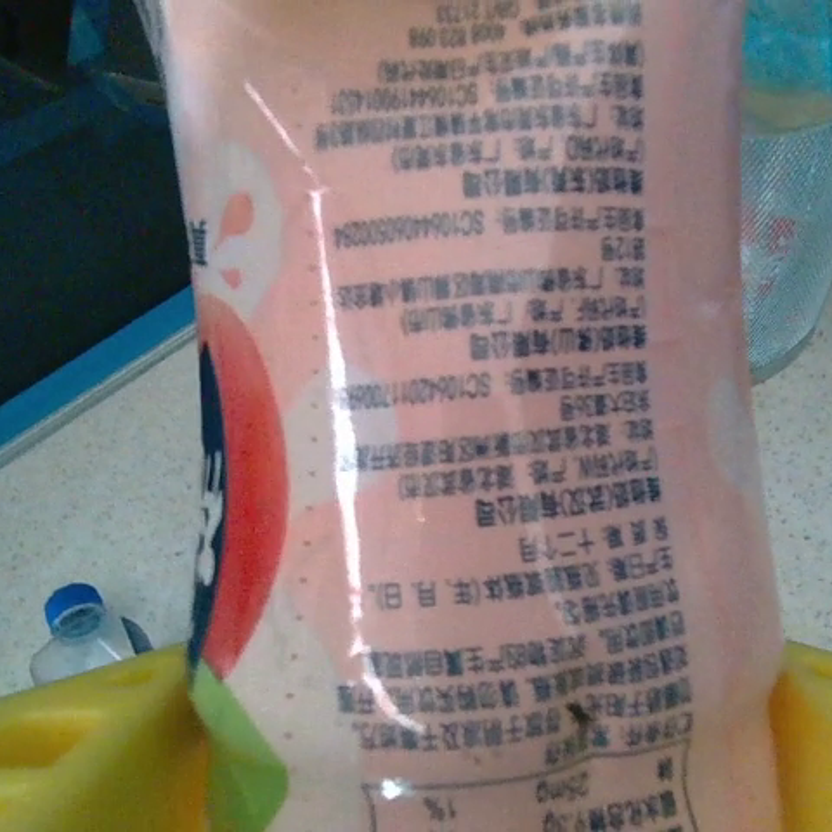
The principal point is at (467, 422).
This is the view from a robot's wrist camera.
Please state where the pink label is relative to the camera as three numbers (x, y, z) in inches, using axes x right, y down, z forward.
0.1, 0.0, 2.4
